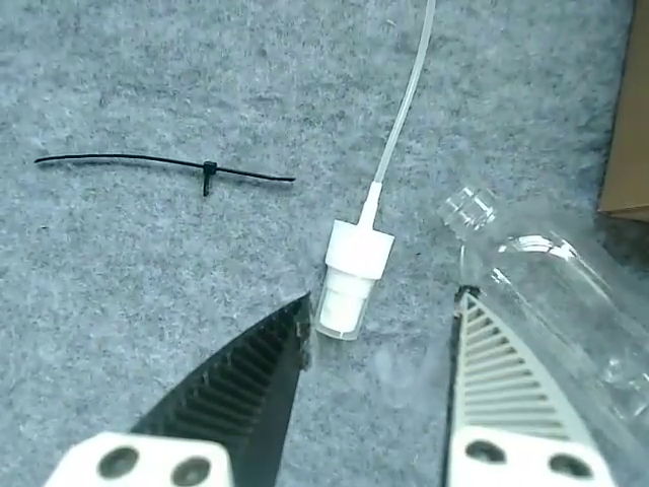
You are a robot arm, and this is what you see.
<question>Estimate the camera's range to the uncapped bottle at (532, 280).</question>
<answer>17.4 centimetres.</answer>
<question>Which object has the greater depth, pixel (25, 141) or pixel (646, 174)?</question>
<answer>Pixel (25, 141).</answer>
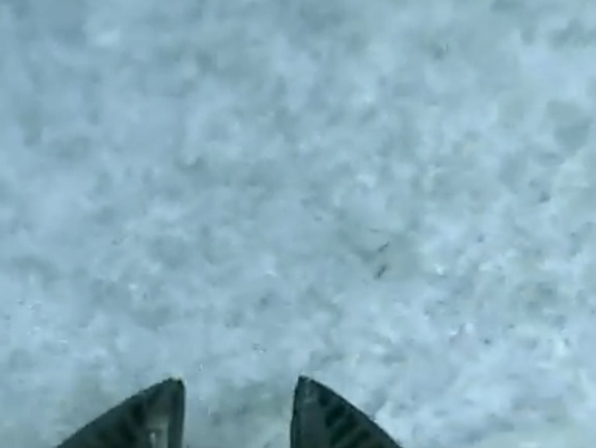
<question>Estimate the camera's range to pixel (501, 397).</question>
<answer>13.0 centimetres.</answer>
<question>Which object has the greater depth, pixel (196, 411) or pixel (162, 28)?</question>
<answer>Pixel (196, 411).</answer>
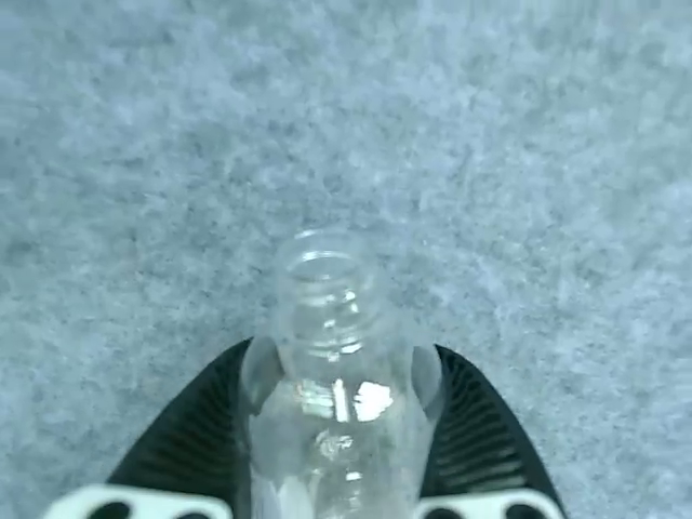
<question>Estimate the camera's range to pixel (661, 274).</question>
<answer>12.2 centimetres.</answer>
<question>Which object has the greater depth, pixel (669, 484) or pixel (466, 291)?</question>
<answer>Pixel (669, 484).</answer>
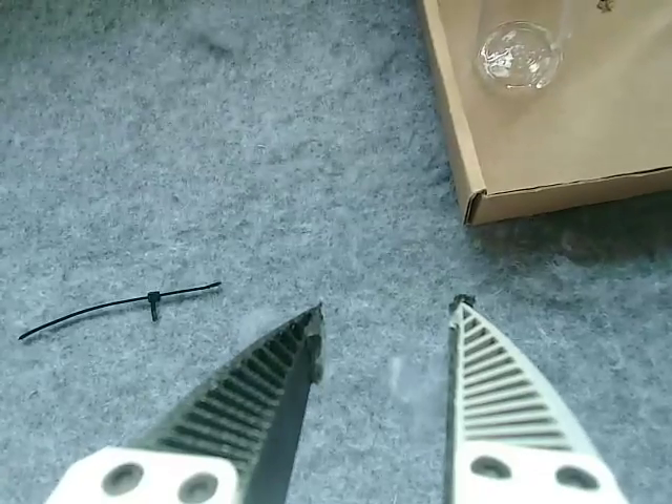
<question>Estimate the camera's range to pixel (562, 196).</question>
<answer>17.7 centimetres.</answer>
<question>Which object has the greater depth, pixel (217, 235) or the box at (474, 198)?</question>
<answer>Pixel (217, 235).</answer>
